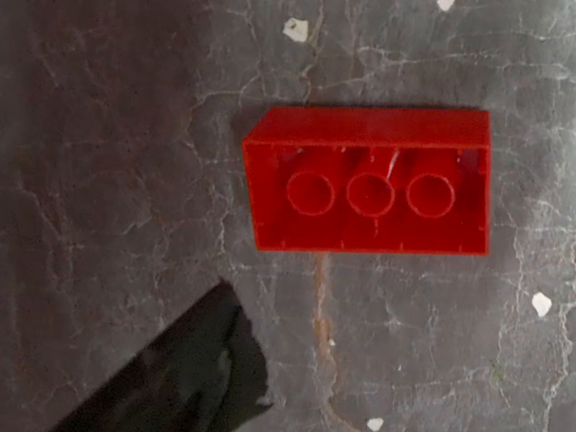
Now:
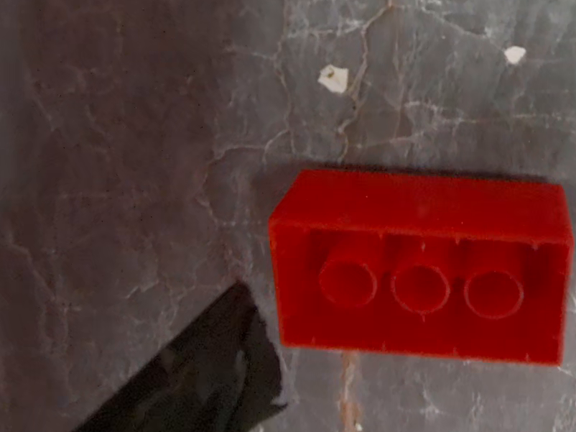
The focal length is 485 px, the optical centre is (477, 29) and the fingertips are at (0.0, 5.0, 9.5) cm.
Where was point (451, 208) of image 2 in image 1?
[395, 126]
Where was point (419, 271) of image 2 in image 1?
[368, 180]
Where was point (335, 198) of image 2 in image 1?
[298, 125]
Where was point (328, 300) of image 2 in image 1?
[294, 209]
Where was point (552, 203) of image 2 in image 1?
[478, 123]
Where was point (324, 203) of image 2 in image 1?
[289, 128]
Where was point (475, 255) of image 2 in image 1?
[414, 163]
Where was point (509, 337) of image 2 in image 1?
[445, 232]
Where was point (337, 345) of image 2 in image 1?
[304, 248]
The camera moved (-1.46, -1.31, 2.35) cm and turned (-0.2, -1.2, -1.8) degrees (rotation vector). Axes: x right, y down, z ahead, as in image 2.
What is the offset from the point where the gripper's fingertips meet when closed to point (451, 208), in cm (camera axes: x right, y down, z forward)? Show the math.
In image 1: (395, 126)
Lens distortion: small
Corrected for the turn = (395, 126) rotated by (0.2, 1.2, 1.8) degrees = (403, 121)
Disparity in y = 121 − 208 = -87 px
Pixels from centre = 121 − 29 = 92 px
Depth = (focal length × move down − pixels from centre × move ahead) / disparity = (485 × (-1.31) − 92 × 2.35) / (-87) = (-635.35 − 216.2) / (-87) = -851.55 / (-87) = 9.8 cm
Right of the camera ≈ -0.5 cm
Down from the camera ≈ 3.4 cm
From the fingertips = (right, down, depth) − fingertips = (-0.5, 3.4, 9.8) − (0.0, 5.0, 9.5) = (-0.5, -1.6, 0.3) cm
Between the fingers? maybe
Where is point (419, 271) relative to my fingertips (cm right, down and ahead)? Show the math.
In image 1: (368, 180)
Lens distortion: small
Corrected for the turn = (368, 180) rotated by (0.2, 1.2, 1.8) degrees = (374, 174)
Disparity in y = 174 − 271 = -97 px
Pixels from centre = 174 − 29 = 145 px
Depth = (focal length × move down − pixels from centre × move ahead) / disparity = (485 × (-1.31) − 145 × 2.35) / (-97) = (-635.35 − 340.75) / (-97) = -976.1 / (-97) = 10.1 cm
Right of the camera ≈ -1.2 cm
Down from the camera ≈ 4.7 cm
From the fingertips = (right, down, depth) − fingertips = (-1.2, 4.7, 10.1) − (0.0, 5.0, 9.5) = (-1.2, -0.3, 0.6) cm
Between the fingers? maybe
